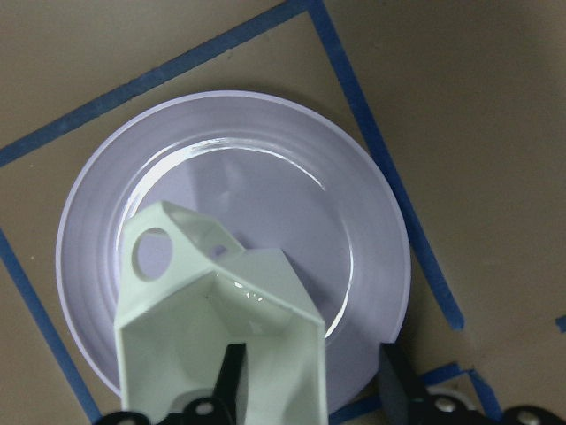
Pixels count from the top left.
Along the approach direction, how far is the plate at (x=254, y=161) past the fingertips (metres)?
about 0.092 metres

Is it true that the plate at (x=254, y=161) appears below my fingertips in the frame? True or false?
false

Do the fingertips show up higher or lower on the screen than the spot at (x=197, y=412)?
higher

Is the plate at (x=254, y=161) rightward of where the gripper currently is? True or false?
false

